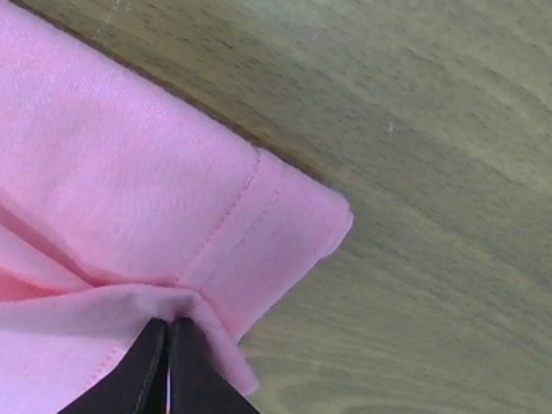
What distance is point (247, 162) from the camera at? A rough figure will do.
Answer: It's about 13 centimeters away.
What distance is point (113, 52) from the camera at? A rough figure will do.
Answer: It's about 12 centimeters away.
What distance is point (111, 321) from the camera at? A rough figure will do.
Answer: It's about 14 centimeters away.
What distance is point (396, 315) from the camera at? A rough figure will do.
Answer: It's about 17 centimeters away.
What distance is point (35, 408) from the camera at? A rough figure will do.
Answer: It's about 15 centimeters away.
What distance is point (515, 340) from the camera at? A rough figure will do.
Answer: It's about 18 centimeters away.
